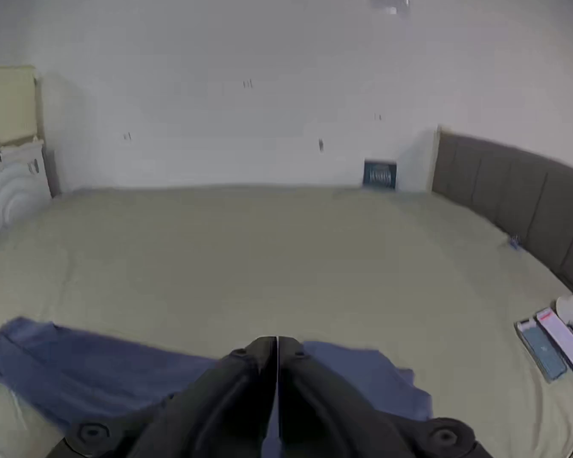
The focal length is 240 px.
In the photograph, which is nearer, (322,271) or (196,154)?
(322,271)

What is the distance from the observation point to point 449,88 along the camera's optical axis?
941mm

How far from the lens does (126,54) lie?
2.671ft

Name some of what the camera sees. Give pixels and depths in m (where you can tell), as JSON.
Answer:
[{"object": "cloth", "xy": [98, 366], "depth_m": 0.225}, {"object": "dark padded headboard", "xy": [559, 228]}]

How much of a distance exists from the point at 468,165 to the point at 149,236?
1139 mm

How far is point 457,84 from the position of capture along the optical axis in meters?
0.927

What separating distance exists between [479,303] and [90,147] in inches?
66.47

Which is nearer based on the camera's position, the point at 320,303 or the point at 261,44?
the point at 320,303

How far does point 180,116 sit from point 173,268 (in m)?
0.849

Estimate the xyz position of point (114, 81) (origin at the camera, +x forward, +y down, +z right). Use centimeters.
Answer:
(86.6, -75.6, -85.6)

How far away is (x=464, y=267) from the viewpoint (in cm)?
45.6

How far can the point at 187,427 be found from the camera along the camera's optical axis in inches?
1.70

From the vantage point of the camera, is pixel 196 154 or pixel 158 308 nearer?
pixel 158 308

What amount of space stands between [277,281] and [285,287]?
2.3 centimetres

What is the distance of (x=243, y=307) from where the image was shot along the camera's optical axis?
1.199 feet

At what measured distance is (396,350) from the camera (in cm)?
29.1

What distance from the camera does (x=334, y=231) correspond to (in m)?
0.629

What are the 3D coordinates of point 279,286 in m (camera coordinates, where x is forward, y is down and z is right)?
(0.417, 0.102, -0.012)
